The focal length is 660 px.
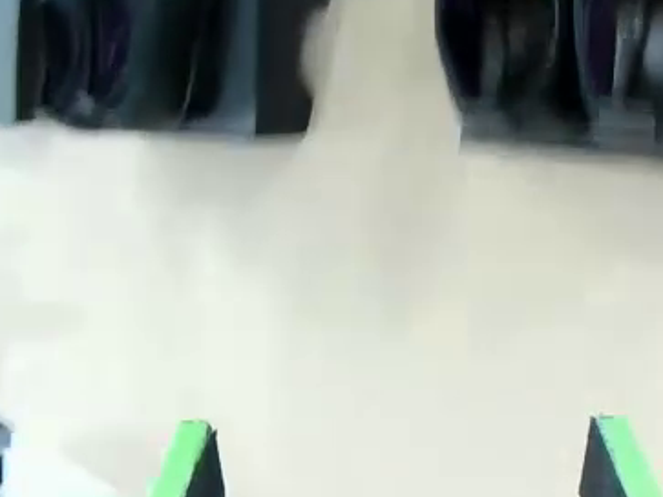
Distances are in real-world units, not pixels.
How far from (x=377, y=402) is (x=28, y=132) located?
611 mm

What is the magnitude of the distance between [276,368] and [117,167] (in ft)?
0.989

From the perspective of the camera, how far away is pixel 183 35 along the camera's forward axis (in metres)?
0.467

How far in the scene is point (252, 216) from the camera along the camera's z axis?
1.862ft

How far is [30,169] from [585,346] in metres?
0.704

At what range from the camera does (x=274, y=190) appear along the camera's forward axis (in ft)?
1.825

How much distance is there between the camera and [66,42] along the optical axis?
47.9 cm

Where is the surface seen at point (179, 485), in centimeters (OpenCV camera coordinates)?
(-3.0, 4.6, 12.2)

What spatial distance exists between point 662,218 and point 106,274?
0.542 metres

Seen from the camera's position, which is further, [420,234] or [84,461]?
[84,461]

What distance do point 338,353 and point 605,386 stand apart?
0.205 metres

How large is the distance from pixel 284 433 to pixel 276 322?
0.302 feet

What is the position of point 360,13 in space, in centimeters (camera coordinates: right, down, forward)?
(2.2, -19.4, 52.4)

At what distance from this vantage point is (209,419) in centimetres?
57.8

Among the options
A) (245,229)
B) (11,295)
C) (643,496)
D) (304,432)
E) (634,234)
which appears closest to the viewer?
(643,496)

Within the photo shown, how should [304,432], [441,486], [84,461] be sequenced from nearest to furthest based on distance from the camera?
[441,486] → [304,432] → [84,461]

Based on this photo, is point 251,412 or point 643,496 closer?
point 643,496

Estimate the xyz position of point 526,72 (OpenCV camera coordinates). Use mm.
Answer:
(106, -97, 341)

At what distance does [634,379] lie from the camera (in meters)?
0.377

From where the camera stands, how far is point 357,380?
0.493 metres

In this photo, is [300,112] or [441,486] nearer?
[441,486]

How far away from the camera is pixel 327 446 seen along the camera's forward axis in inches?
19.78

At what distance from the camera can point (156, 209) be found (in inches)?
25.29
